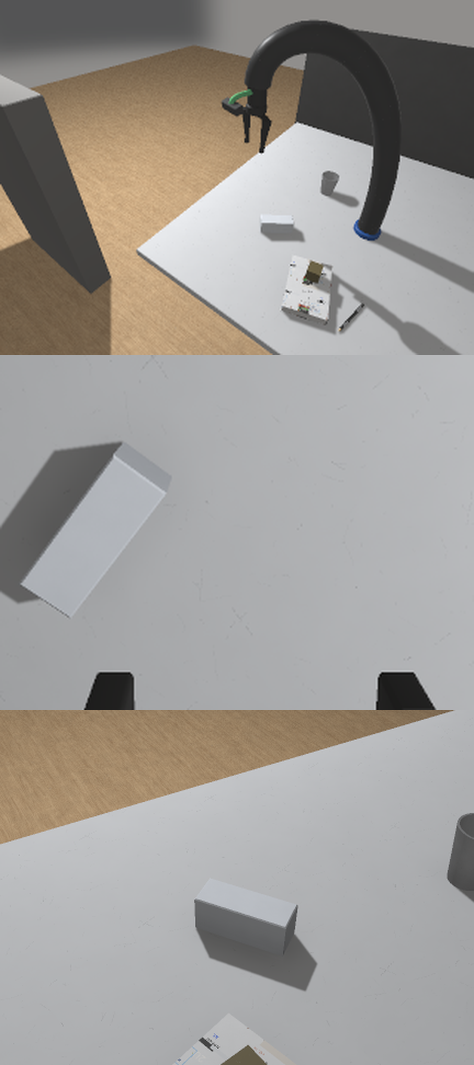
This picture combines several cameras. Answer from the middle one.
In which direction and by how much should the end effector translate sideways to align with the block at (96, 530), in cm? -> Left: 8.8 cm
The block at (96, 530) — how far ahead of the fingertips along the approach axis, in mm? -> ~260 mm
